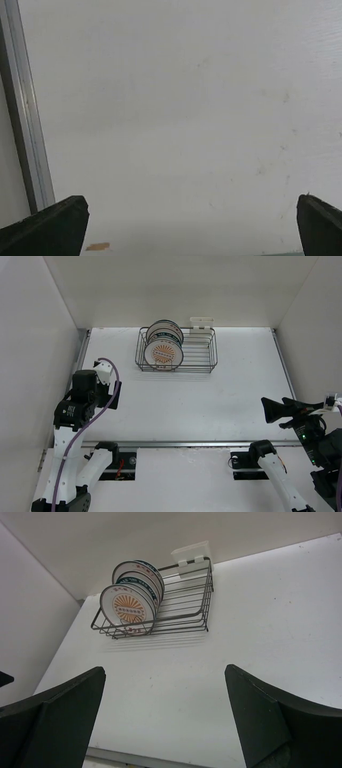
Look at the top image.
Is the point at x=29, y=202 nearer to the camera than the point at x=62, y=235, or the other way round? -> point at x=62, y=235
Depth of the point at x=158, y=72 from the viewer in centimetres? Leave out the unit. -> 39.1
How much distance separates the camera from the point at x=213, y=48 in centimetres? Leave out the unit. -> 37.2
